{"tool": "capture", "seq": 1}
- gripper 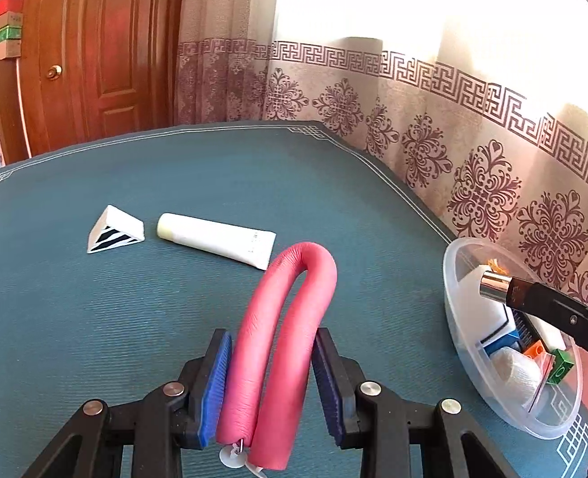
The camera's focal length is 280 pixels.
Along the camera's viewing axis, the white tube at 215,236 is 0.221 m out.
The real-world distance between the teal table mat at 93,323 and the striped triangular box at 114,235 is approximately 0.084 m.
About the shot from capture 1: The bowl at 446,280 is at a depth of 0.191 m.
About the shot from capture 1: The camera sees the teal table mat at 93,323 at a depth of 0.152 m.
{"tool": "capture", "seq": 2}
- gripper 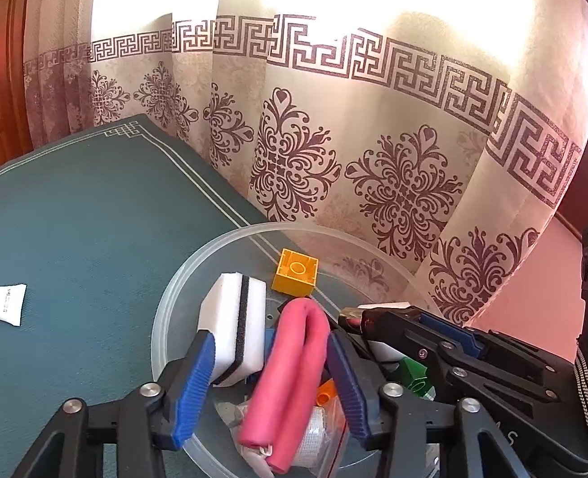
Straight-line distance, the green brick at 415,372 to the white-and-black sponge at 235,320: 0.127 m.
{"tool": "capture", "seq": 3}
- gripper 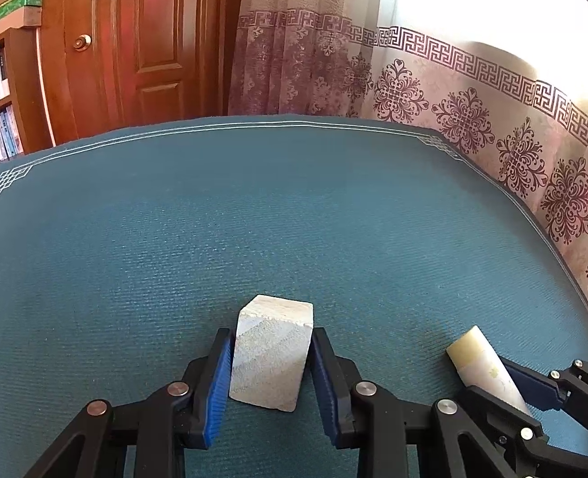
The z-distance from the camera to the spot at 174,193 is 0.204 m.
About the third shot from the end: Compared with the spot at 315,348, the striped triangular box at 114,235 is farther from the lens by 0.101 m.
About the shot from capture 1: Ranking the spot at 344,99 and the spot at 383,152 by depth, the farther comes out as the spot at 344,99.
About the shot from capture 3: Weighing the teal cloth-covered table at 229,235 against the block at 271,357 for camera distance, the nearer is the block.
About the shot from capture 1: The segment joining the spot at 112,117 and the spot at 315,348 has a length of 1.366 m.
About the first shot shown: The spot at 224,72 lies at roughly 0.677 m from the camera.
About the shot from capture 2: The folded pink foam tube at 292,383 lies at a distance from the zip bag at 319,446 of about 0.040 m.
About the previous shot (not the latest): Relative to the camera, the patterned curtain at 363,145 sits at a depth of 0.258 m.
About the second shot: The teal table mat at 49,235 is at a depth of 0.208 m.
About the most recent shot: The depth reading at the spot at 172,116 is 0.989 m.
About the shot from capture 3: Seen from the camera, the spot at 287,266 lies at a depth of 0.165 m.
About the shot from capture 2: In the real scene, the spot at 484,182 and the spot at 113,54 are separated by 0.630 m, point to point.
